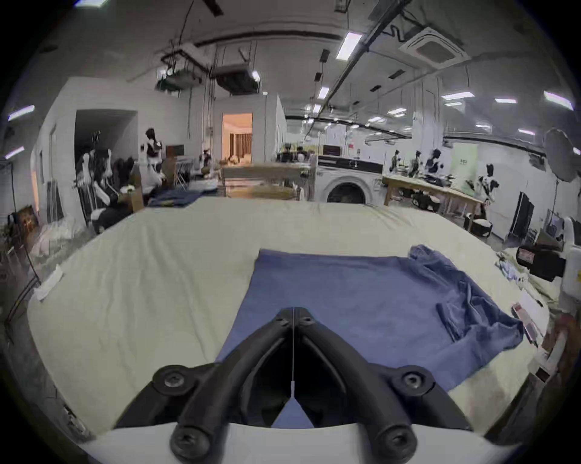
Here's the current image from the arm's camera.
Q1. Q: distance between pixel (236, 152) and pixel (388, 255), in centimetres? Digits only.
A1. 662

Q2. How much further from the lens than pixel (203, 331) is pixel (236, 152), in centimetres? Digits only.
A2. 562

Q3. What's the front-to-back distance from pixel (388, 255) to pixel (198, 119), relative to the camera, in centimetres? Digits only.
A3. 390

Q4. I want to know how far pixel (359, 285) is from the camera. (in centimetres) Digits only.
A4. 35

